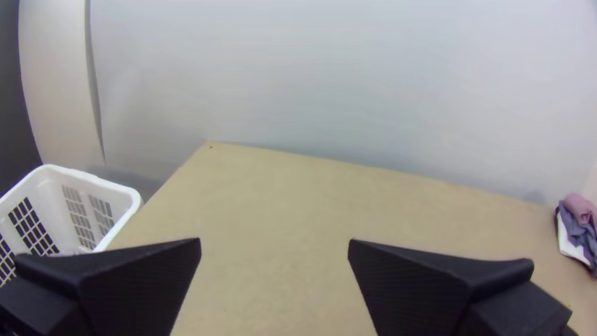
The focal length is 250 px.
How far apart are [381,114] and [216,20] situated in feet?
1.311

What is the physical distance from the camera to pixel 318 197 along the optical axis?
0.423 m

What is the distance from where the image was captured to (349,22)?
423mm

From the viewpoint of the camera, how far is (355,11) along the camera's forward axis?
1.347 feet

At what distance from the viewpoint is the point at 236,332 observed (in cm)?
20.6

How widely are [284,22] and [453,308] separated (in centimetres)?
50.5

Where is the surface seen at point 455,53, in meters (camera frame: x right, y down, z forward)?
(0.346, -0.249, 0.423)

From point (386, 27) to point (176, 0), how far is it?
1.452 ft

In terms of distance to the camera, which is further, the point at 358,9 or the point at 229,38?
the point at 229,38

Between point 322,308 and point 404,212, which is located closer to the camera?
point 322,308

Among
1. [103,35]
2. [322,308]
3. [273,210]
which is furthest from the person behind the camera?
[103,35]

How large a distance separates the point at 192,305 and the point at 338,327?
0.160 meters

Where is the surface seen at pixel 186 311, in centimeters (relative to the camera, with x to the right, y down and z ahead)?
(-11.6, 15.3, 21.4)

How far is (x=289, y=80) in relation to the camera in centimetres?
49.0

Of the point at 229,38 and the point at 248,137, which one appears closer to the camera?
the point at 229,38

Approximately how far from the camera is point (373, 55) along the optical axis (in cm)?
45.1

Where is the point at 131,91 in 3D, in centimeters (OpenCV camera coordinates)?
(-42.2, -20.5, 51.6)

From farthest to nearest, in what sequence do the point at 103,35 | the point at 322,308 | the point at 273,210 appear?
the point at 103,35 → the point at 273,210 → the point at 322,308

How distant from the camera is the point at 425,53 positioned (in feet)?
1.425

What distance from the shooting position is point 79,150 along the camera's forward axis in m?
0.629

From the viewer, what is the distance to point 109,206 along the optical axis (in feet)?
1.262

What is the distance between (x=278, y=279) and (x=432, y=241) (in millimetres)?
258

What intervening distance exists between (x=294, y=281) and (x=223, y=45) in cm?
45.6
